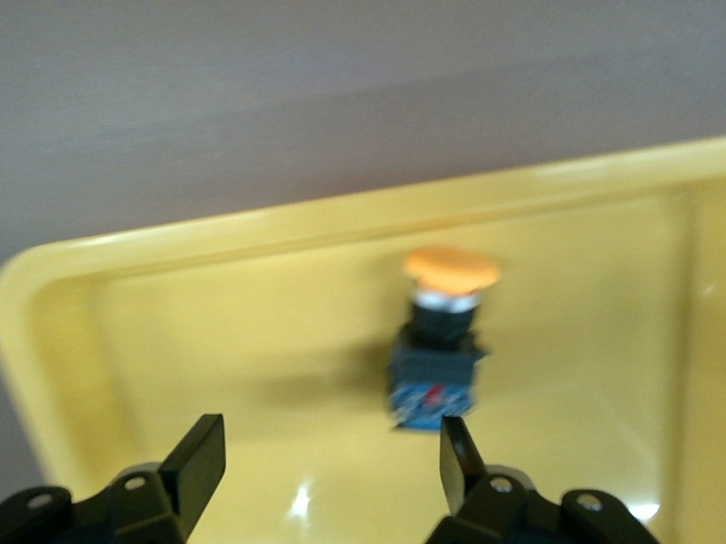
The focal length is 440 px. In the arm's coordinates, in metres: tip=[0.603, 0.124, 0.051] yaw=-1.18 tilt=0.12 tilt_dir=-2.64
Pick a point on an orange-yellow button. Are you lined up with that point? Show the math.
Orange-yellow button: pixel (449, 271)
Going straight down, the gripper lands at: (341, 370)
Offset right in the image ≈ 0.045 m
Offset up in the image ≈ 0.056 m
Image right, in the arm's axes = (cos(yaw), sin(yaw)) = (cos(-1.18), sin(-1.18)) = (0.381, -0.925)
Image up, in the arm's axes = (-sin(yaw), cos(yaw)) = (0.925, 0.381)
Move = offset right · image right + offset up · image up = 0.045 · (0.381, -0.925) + 0.056 · (0.925, 0.381) = (0.069, -0.020) m
Goal = tip + move = (0.603, 0.124) + (0.069, -0.020) = (0.672, 0.104) m
Distance to move = √(0.069² + (-0.020)²) = 0.072 m
Lined up (within 0.02 m)? 0.072 ≥ 0.02, so no
